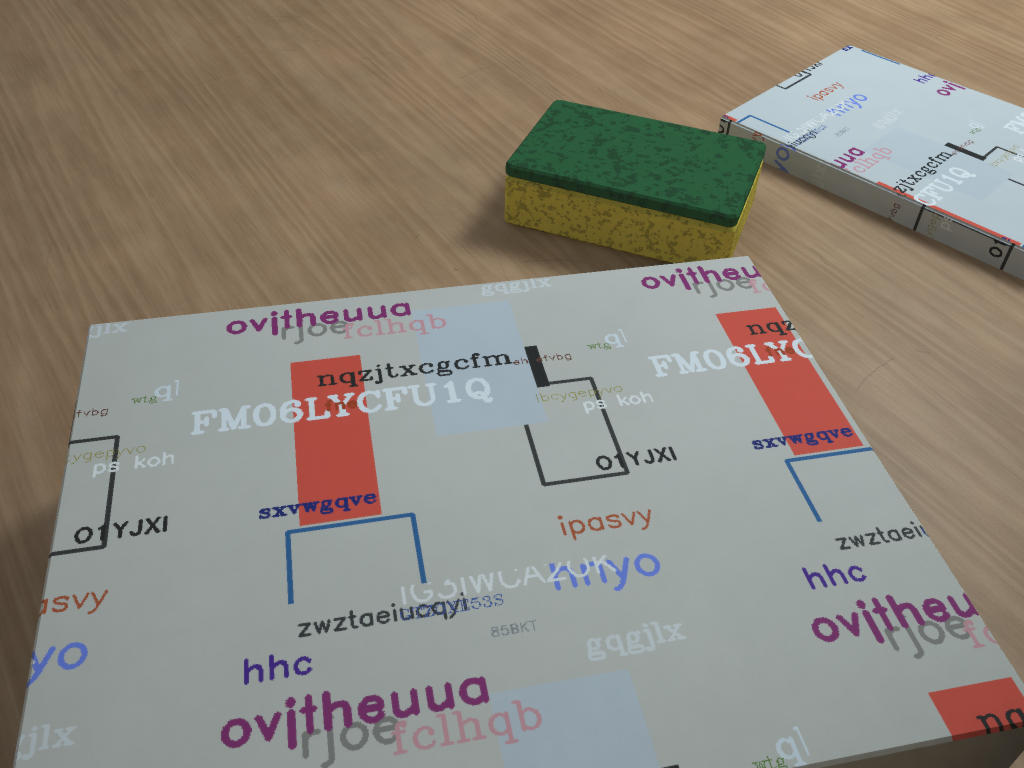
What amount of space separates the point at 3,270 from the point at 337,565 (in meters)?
0.261

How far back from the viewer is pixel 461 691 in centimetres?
19.8

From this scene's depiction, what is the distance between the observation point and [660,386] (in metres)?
0.267

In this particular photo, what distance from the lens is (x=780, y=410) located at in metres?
0.261

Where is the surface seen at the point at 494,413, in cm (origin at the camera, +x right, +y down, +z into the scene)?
(-0.5, 0.8, 25.7)

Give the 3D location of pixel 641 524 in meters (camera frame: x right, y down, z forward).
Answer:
(0.031, 0.034, 0.231)

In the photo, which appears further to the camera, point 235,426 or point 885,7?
point 885,7

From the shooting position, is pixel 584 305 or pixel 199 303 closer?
pixel 584 305

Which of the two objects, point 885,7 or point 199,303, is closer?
point 199,303

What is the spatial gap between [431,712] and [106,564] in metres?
0.084

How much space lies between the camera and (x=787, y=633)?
0.690 feet

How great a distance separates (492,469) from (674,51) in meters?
0.402

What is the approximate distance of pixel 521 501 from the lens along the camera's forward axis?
0.773 feet

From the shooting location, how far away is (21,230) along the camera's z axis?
0.417 metres

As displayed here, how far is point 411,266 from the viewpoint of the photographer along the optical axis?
15.98 inches

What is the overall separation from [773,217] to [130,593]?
0.330 metres

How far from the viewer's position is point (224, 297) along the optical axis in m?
0.387
